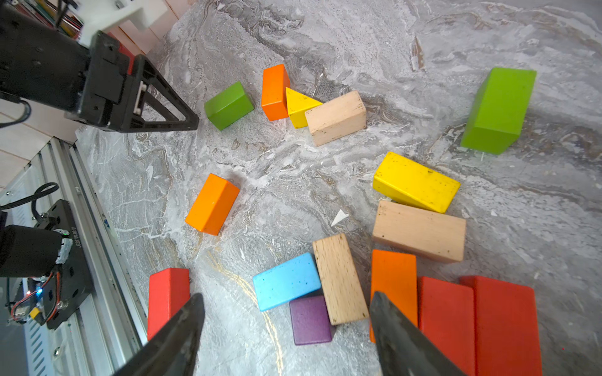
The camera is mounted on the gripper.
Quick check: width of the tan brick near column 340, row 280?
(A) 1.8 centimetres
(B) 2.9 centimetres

B

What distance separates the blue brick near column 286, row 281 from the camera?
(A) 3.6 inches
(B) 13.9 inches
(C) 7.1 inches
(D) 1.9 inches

C

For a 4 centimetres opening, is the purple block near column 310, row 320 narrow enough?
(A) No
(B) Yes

B

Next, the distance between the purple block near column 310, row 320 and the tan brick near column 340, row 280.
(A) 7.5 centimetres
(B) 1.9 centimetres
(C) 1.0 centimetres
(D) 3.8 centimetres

D

